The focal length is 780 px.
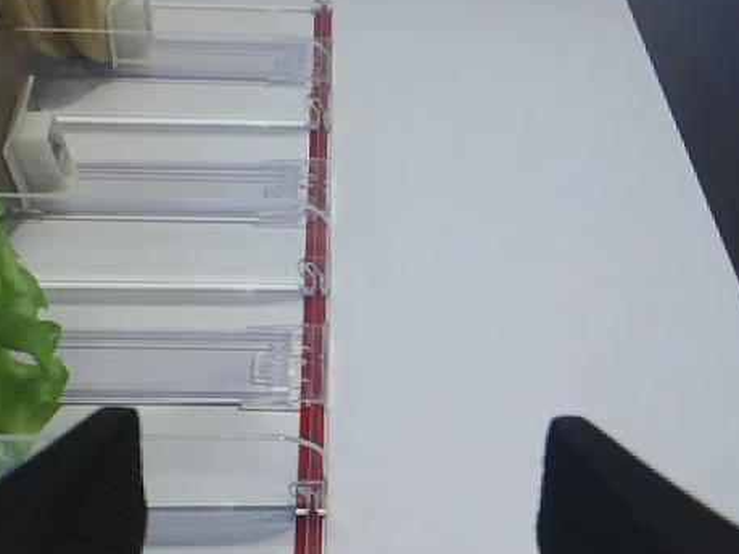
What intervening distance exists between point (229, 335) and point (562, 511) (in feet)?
0.828

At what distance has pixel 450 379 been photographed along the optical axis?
0.339 m

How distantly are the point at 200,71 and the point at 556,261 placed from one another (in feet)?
0.771

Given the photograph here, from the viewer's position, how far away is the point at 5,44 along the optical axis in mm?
353

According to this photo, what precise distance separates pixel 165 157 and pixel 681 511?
369 mm

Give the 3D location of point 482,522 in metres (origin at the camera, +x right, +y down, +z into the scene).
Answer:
(0.043, 0.094, 0.300)

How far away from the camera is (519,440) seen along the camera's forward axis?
0.323m

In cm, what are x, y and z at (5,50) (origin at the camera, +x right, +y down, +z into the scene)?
(-16.2, -10.1, 35.1)

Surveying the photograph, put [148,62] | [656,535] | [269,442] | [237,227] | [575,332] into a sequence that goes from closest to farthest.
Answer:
1. [656,535]
2. [269,442]
3. [575,332]
4. [237,227]
5. [148,62]

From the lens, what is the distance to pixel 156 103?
0.443 metres

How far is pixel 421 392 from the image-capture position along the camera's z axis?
1.098 ft

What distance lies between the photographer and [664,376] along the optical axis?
34.6 centimetres

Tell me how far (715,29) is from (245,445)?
0.564 meters

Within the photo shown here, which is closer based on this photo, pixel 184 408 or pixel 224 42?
pixel 184 408

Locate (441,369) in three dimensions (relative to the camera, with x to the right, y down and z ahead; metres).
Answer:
(0.032, 0.040, 0.342)

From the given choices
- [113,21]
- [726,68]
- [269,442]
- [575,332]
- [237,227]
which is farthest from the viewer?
[726,68]

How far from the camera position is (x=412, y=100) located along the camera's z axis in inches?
17.97

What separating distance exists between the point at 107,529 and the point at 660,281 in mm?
328

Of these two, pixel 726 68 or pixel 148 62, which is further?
pixel 726 68

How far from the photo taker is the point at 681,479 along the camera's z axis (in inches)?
12.42

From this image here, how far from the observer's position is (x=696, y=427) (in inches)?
13.02

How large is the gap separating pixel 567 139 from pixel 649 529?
0.379 m
